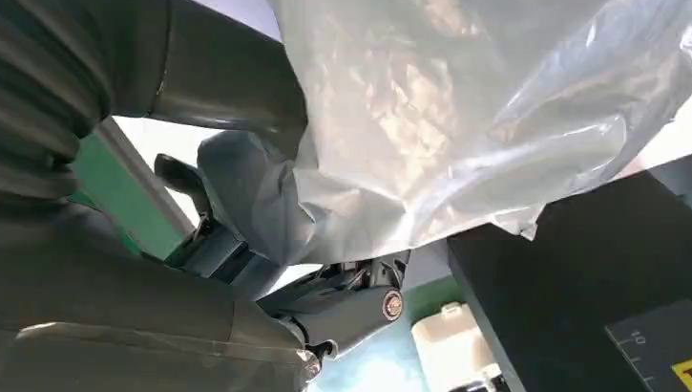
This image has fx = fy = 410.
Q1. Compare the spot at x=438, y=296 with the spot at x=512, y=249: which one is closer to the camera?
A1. The spot at x=512, y=249

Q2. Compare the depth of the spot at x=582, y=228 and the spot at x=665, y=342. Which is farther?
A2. The spot at x=582, y=228

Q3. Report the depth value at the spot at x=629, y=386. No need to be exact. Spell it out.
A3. Nineteen centimetres

